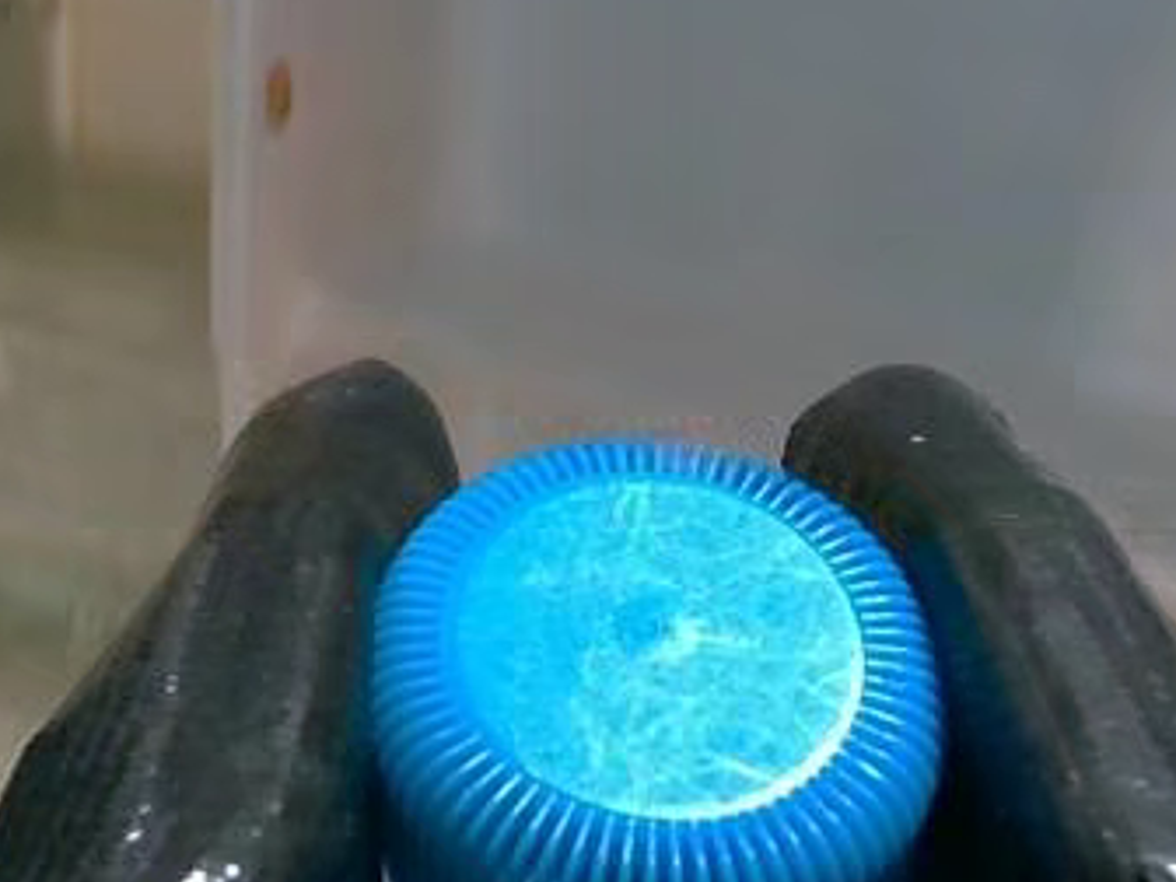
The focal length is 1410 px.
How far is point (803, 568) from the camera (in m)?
0.073
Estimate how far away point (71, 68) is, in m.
0.932
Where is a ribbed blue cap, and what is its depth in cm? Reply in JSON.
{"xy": [659, 726], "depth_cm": 6.6}
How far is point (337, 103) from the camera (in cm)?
35.5
